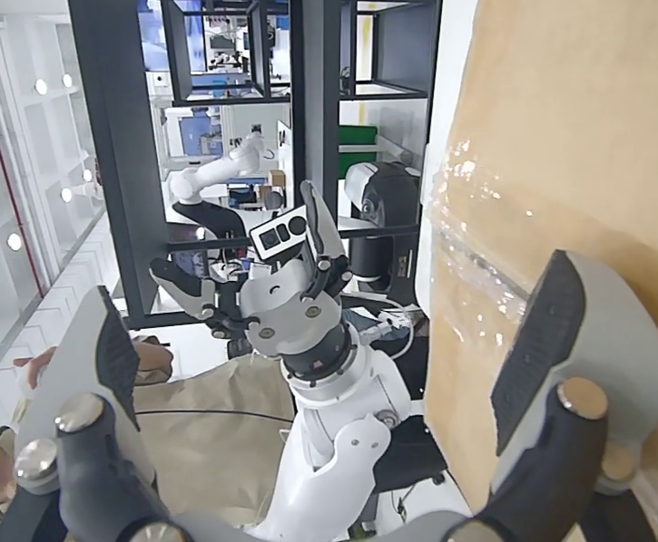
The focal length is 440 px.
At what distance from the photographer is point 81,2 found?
53.3 cm

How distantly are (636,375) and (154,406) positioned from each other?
0.958 metres

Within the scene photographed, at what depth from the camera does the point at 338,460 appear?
15.92 inches

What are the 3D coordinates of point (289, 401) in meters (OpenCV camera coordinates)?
(-0.080, 0.261, 0.873)

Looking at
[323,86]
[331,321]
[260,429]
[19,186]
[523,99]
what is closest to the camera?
[523,99]

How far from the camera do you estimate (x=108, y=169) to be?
618 mm

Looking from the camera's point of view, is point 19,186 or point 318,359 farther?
point 19,186

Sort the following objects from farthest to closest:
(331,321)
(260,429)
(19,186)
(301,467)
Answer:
(19,186) > (260,429) > (301,467) > (331,321)

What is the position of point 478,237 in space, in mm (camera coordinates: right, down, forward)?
(54, -11, 160)

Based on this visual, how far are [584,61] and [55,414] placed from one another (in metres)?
0.142

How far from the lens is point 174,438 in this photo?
86.1 cm

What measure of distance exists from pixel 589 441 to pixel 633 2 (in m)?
0.093

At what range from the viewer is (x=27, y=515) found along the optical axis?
0.074 meters

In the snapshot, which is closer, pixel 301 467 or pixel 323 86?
pixel 301 467

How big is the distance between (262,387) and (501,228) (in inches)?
31.76

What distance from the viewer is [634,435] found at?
7.6 centimetres

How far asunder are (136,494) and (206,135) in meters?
3.862

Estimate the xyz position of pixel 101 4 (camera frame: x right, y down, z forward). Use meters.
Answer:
(-0.320, -0.367, 0.577)

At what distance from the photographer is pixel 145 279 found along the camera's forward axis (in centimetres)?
72.1

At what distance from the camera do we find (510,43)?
0.425ft

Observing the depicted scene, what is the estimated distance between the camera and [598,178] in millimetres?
104

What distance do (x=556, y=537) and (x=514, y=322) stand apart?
0.275ft

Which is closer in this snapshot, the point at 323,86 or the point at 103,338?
the point at 103,338
